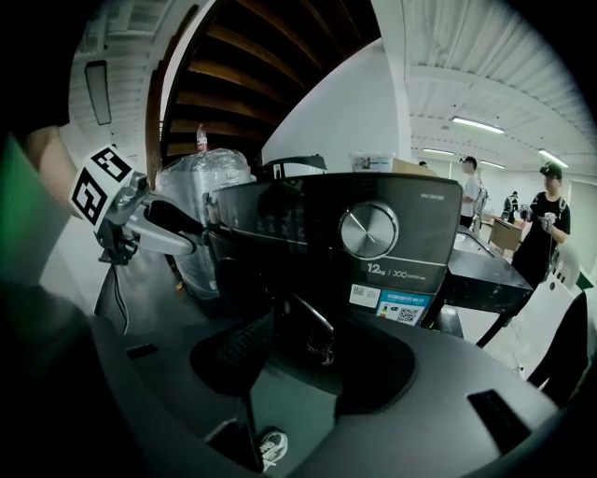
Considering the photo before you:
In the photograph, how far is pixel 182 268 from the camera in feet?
2.678

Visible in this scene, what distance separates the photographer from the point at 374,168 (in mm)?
443

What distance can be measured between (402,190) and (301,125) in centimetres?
178.6

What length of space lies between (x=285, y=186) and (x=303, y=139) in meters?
1.641

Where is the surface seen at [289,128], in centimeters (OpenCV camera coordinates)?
(-13.6, -136.8, 144.5)

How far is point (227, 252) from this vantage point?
359 mm

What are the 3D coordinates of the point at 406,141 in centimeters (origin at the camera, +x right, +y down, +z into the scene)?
(125.0, -118.2, 123.4)

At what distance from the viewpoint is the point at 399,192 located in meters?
0.126

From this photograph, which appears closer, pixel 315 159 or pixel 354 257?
pixel 354 257

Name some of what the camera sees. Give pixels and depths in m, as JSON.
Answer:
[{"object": "silver dial", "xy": [368, 231], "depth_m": 0.142}]

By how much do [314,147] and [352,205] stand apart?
1.601 m

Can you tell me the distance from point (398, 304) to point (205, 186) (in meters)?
0.880

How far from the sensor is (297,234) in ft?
0.681

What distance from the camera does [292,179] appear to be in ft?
0.603

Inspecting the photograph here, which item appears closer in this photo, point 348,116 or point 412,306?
point 412,306

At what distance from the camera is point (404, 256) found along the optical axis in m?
0.142

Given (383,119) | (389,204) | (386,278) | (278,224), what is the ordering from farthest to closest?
(383,119) > (278,224) > (386,278) > (389,204)

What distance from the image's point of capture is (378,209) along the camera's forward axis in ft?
0.439
